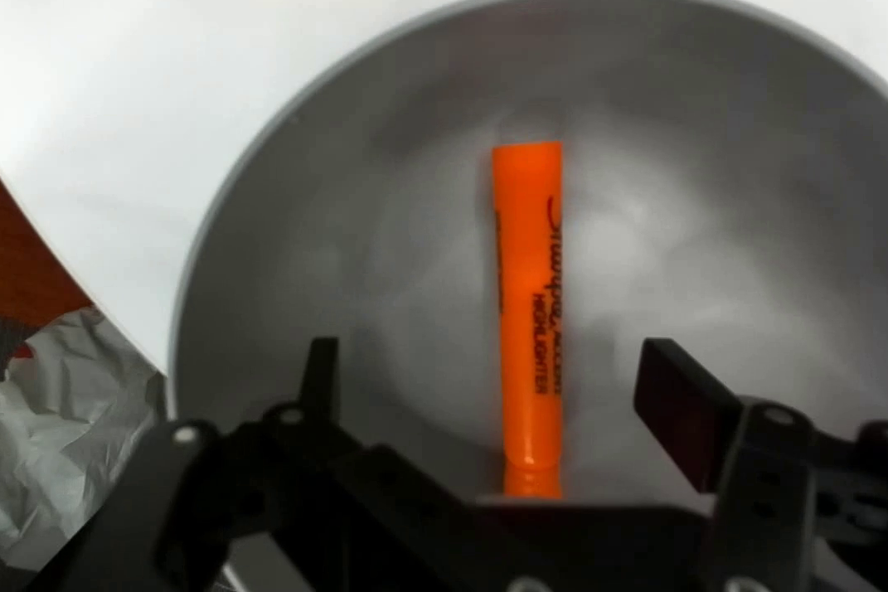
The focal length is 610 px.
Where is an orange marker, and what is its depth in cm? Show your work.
Location: (525, 162)
Opposite edges: (500, 320), (560, 320)
Size in the image = 560 - 500 = 60 px
Physical size ~ 1.5 cm
Depth = focal length * physical size / size in the image = 610 * 1.5 / 60 = 15.2 cm
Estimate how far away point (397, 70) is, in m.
0.124
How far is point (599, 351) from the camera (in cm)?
18.6
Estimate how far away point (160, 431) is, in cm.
11.0
